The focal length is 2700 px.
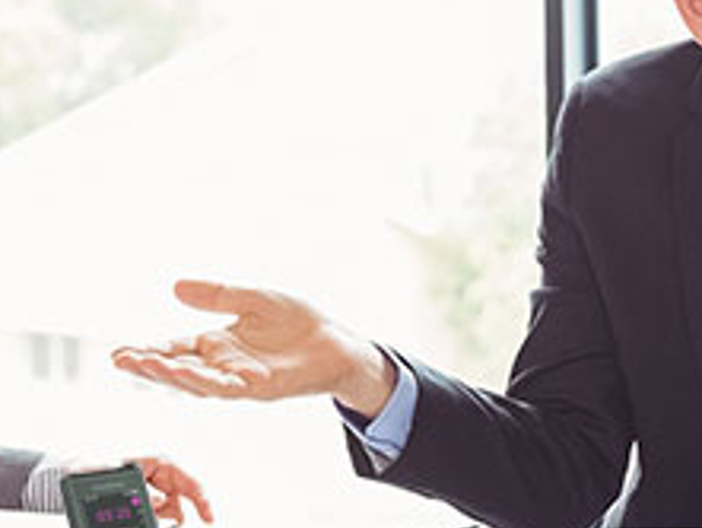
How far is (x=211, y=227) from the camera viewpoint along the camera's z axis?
419 centimetres

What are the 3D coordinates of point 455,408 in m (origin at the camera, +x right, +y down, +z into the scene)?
(0.09, 0.12, 2.28)

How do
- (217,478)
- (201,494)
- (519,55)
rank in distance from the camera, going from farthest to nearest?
(217,478), (519,55), (201,494)

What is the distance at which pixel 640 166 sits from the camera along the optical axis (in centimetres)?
243

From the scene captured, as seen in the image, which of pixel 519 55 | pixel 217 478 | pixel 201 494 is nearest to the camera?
pixel 201 494

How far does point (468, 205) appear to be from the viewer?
13.6 feet

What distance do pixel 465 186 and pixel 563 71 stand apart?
0.77 m

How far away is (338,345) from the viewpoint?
86.5 inches

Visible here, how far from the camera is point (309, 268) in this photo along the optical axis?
165 inches

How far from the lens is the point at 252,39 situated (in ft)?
13.4

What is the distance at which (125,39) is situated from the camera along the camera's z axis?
4218mm

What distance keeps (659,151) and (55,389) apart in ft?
7.02

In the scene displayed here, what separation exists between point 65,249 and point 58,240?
2cm

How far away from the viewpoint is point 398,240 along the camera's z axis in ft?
13.8

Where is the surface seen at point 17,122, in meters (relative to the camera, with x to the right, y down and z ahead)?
(-0.52, -0.22, 4.27)

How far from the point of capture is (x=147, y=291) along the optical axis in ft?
14.0

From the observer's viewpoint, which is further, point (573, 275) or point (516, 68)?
point (516, 68)

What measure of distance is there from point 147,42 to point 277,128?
0.86 ft

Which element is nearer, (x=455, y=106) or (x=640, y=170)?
(x=640, y=170)

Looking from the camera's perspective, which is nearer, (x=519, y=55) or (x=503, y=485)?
(x=503, y=485)

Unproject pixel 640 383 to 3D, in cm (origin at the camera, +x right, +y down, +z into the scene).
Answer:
(26, 11, 241)

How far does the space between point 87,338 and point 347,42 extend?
27.2 inches

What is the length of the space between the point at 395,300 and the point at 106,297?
45 centimetres
